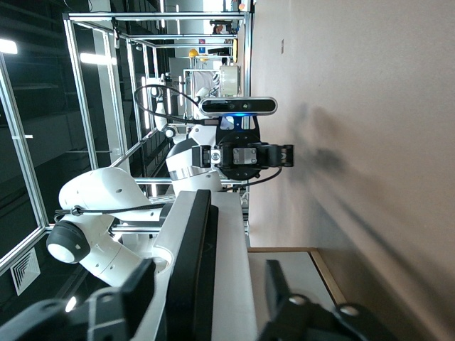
- How far left/right, up/down and in/out from the fingertips is the handle at pixel column 192, row 263, in inches? Format: JSON Count right and down and forward as positive.
- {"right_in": -0.5, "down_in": 0.0, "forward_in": 0.3}
